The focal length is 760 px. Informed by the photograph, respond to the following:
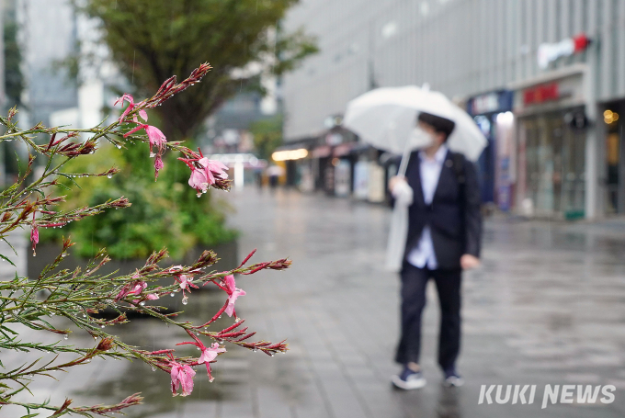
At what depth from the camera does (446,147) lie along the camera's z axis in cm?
517

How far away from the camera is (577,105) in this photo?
2397cm

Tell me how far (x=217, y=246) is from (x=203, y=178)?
7927 mm

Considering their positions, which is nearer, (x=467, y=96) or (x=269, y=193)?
(x=467, y=96)

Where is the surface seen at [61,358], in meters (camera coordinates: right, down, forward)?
(-1.79, 1.07, 5.39)

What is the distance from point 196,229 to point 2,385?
828 cm

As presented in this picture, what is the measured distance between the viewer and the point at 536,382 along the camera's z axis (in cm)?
500

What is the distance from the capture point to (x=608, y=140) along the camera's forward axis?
23.8 meters

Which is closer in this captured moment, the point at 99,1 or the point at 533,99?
the point at 99,1

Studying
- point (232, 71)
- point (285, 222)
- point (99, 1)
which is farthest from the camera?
point (285, 222)

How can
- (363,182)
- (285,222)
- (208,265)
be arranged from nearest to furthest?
1. (208,265)
2. (285,222)
3. (363,182)

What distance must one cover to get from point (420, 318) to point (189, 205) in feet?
17.5

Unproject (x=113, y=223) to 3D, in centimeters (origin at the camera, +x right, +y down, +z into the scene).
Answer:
(-202, 15, 769)

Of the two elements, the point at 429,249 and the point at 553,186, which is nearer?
the point at 429,249

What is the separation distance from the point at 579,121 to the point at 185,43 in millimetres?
13235

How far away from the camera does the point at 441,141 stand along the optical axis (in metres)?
5.12

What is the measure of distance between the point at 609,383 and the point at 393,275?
20.1ft

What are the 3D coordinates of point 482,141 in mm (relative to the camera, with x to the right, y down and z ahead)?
(1302, -522, 5820)

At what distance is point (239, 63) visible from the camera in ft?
60.5

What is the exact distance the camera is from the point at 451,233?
4969mm

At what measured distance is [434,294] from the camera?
9.29m

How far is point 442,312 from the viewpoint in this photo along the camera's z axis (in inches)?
200

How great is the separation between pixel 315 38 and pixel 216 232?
11.6 meters
